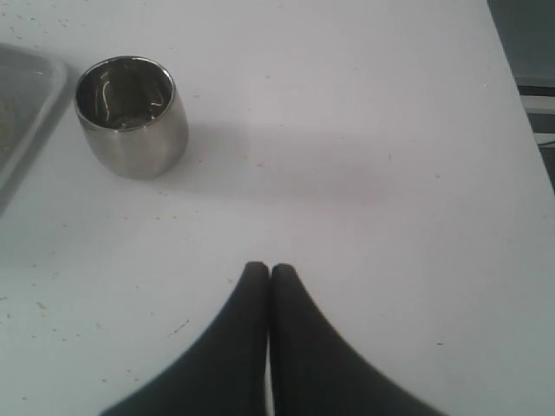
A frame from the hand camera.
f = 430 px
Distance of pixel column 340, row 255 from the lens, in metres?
Close to 0.355 m.

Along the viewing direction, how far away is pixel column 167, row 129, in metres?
It's about 0.340 m away.

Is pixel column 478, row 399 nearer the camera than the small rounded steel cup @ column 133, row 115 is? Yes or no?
Yes

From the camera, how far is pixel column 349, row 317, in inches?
Maybe 12.9 in.

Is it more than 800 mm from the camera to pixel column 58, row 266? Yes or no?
No

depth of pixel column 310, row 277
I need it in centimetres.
Somewhere near 34.4 cm.

